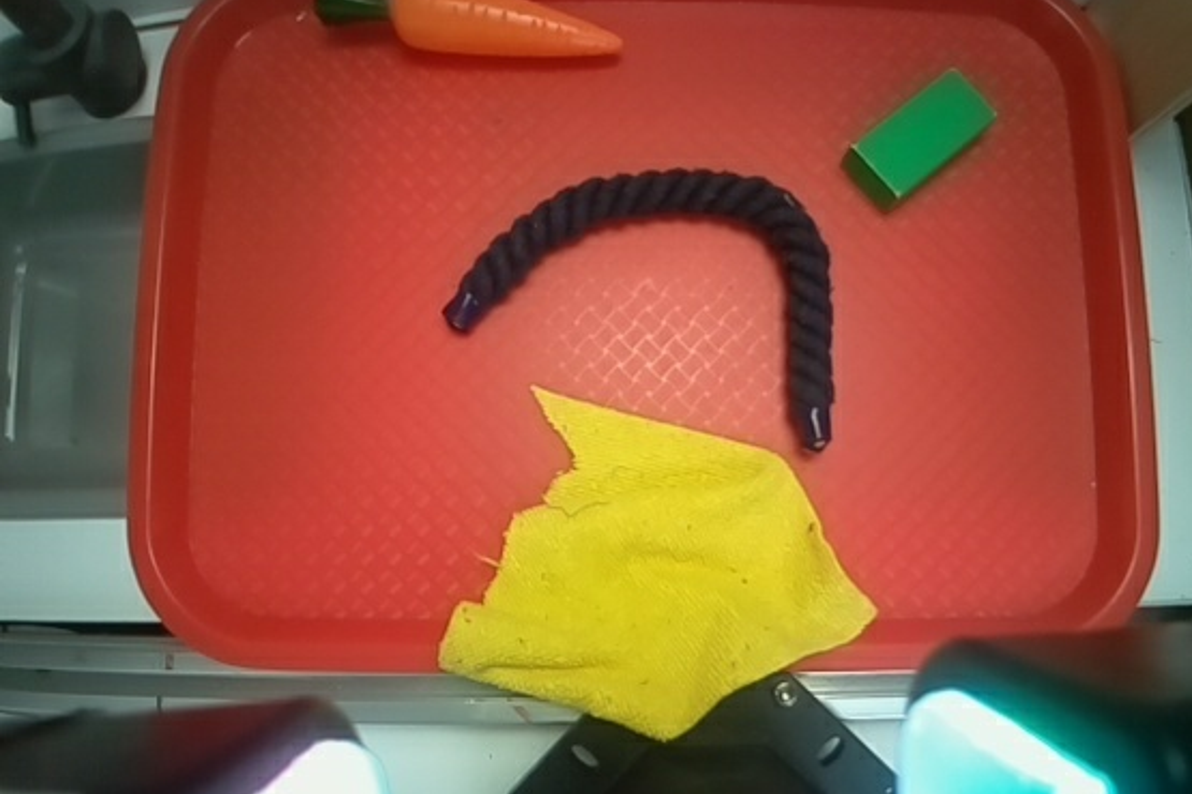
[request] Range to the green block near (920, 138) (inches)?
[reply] roughly 10.8 inches
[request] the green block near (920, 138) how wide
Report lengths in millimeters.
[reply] roughly 29 millimeters
